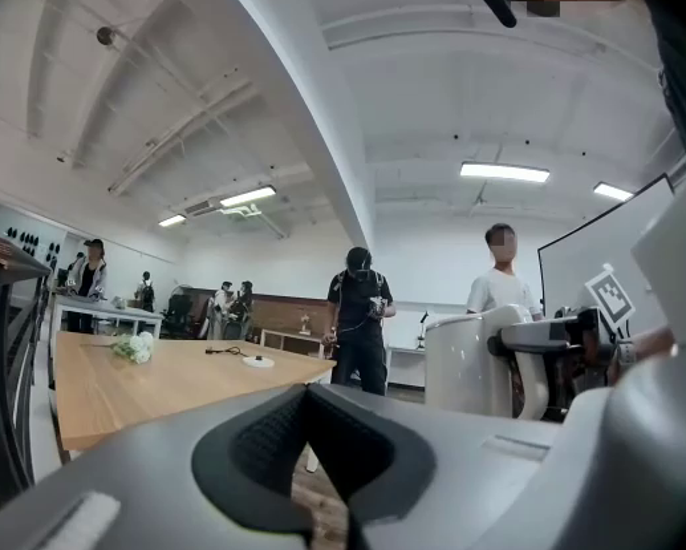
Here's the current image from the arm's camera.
Give me the range from the camera to the surface at 161,278. A rough figure will do. Reply in plain English.
Answer:
The distance between the camera and the surface at 161,278 comes out to 15 feet.
Depth check: which is nearer the camera, the surface at 455,213 or the surface at 216,282? Reply in plain English.
Answer:
Between the surface at 455,213 and the surface at 216,282, the lens is nearest to the surface at 455,213.
how far away is the surface at 417,144 from the camera in this shot
A rough figure will do. Reply in plain English.
Answer:
The image puts the surface at 417,144 at a depth of 9 feet.
Figure out whether the surface at 369,152 or the surface at 422,124 is nearer the camera. Reply in plain English.
Answer:
Looking at the surface at 422,124 and the surface at 369,152, what sits nearer the lens is the surface at 422,124.
